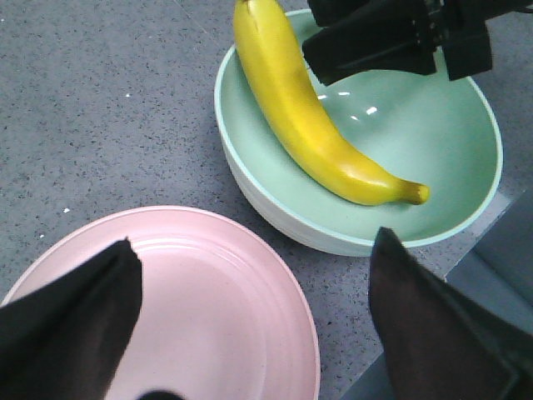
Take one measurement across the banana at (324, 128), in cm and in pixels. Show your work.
Physical span ≈ 16.9 cm
Endpoints: (233, 16), (384, 202)
Span in the image = √((384 - 233)² + (202 - 16)²) = 240 px
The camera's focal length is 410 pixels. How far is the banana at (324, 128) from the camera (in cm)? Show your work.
Depth = focal length × physical span / span in the image = 410 × 16.9 / 240 = 28.9 cm
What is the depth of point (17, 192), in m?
0.306
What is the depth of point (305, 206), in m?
0.324
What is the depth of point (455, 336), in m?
0.077
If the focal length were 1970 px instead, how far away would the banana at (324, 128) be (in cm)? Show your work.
Depth = focal length × physical span / span in the image = 1970 × 16.9 / 240 = 138.7 cm
